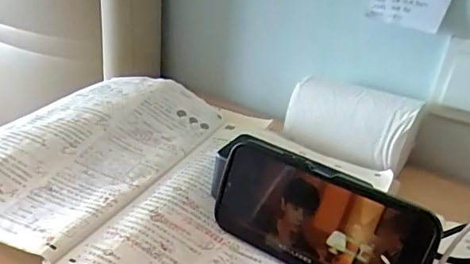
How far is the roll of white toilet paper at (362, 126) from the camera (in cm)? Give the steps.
Opposite edges: (287, 106), (414, 139)
Real size ~ 14.4 cm
Size in the image = sqrt((414 - 287)**2 + (139 - 106)**2) = 131 px
Focal length ~ 470 px
Depth = focal length * real size / size in the image = 470 * 14.4 / 131 = 51.7 cm
